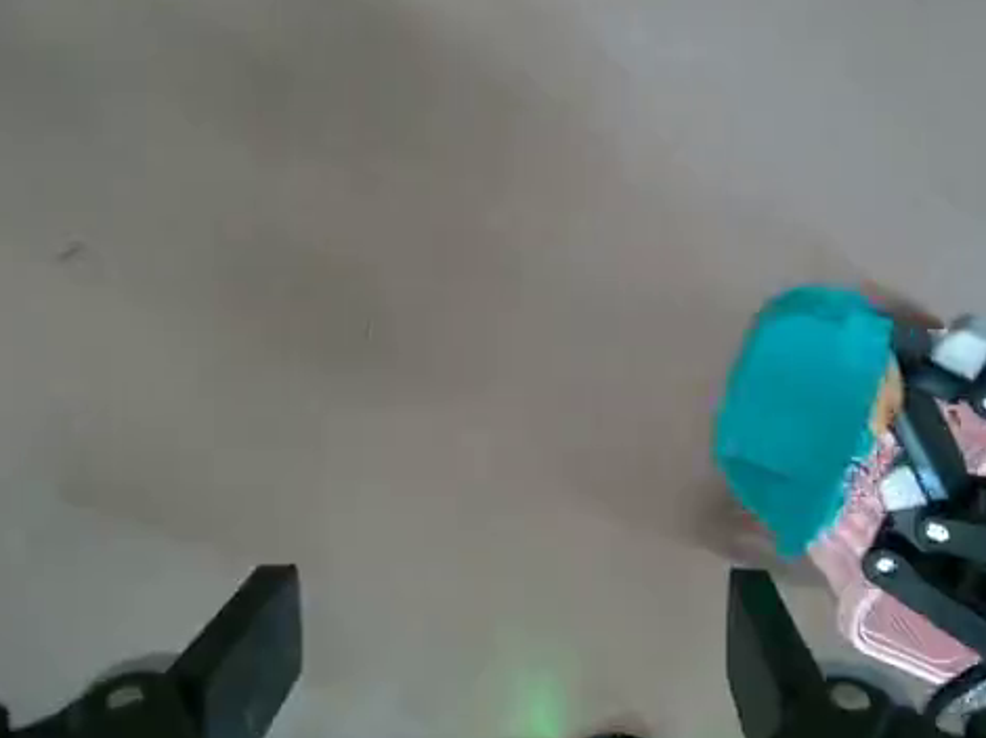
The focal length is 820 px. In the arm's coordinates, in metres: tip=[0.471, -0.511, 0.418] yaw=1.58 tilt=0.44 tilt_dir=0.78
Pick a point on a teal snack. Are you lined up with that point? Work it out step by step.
Teal snack: pixel (804, 416)
Going straight down, the gripper lands at: (355, 137)
Offset right in the image ≈ 0.098 m
Offset up in the image ≈ -0.012 m
Image right, in the arm's axes = (cos(yaw), sin(yaw)) = (cos(1.58), sin(1.58)) = (-0.009, 1.000)
Image up, in the arm's axes = (-sin(yaw), cos(yaw)) = (-1.000, -0.009)
Move = offset right × image right + offset up × image up = 0.098 × (-0.009, 1.000) + (-0.012) × (-1.000, -0.009) = (0.011, 0.098) m
Target = tip + move = (0.471, -0.511) + (0.011, 0.098) = (0.482, -0.413) m
Length of the move = √(0.011² + 0.098²) = 0.099 m
Lined up (within 0.02 m)? 0.099 ≥ 0.02, so no
